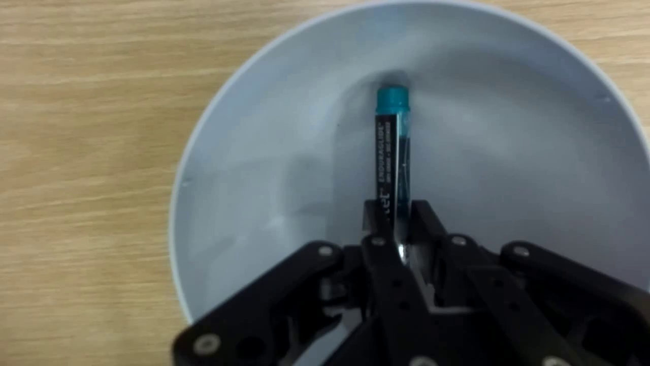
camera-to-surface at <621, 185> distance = 13.3 cm.
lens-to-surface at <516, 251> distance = 11.9 cm.
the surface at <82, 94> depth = 18.9 cm.
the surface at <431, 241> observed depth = 13.4 cm.
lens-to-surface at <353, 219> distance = 19.3 cm.
